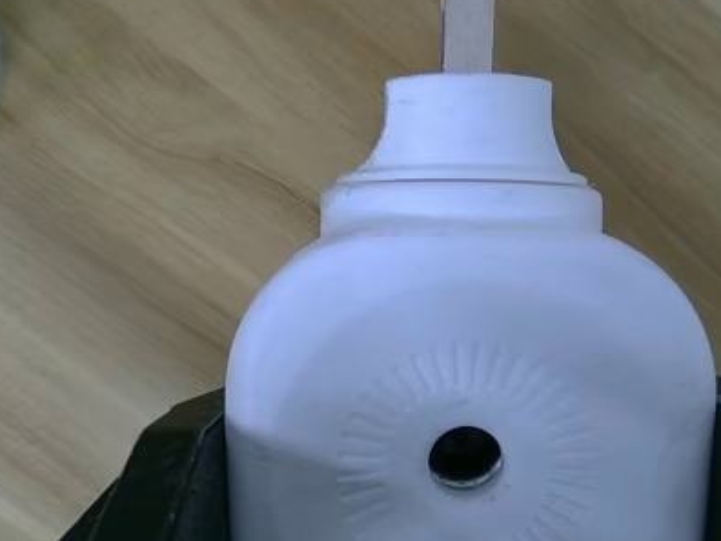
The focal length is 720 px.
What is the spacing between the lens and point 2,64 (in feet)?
0.405

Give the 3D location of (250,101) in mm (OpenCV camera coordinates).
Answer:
(-18, -28, 122)

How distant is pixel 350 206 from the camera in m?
0.083

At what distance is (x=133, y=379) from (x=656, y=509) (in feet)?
0.291

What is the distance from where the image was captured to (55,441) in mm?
128

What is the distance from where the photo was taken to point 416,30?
0.119 m

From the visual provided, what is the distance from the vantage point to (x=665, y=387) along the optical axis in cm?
7.6

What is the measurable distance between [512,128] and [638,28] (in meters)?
0.053

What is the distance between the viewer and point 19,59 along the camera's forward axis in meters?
0.125

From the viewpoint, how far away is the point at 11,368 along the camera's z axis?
0.128 metres

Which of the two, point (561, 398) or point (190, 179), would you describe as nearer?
point (561, 398)

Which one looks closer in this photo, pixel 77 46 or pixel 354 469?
pixel 354 469

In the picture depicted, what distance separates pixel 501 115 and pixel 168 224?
66mm

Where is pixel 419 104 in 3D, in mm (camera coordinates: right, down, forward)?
(7, -19, 82)

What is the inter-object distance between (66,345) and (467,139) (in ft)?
0.274

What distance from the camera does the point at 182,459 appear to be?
73 millimetres

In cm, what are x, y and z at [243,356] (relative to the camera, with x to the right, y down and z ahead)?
(-1.3, 1.0, 8.0)

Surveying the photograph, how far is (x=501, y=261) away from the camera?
0.076 m

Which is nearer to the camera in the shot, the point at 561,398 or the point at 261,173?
the point at 561,398

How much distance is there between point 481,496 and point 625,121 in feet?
0.233

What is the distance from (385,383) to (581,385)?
0.071ft
